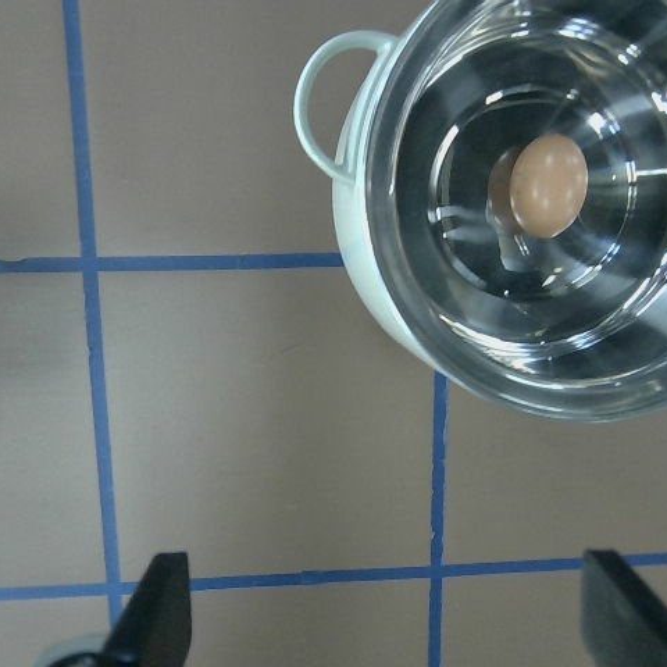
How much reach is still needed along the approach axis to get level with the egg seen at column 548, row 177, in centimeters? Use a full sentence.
Measured along the approach axis, the fingertips are short of the egg seen at column 548, row 177 by 22.2 cm.
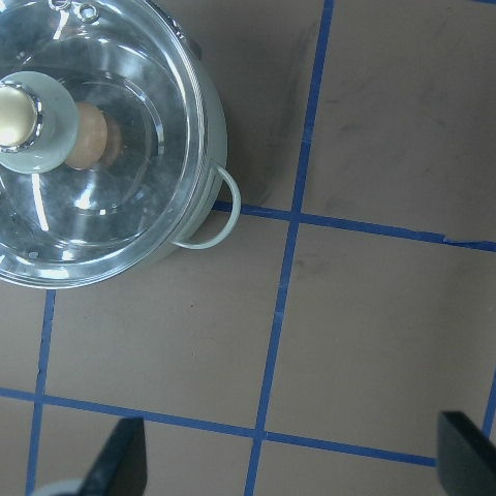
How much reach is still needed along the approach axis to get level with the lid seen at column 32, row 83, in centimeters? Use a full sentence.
Measured along the approach axis, the fingertips are short of the lid seen at column 32, row 83 by 16.6 cm.
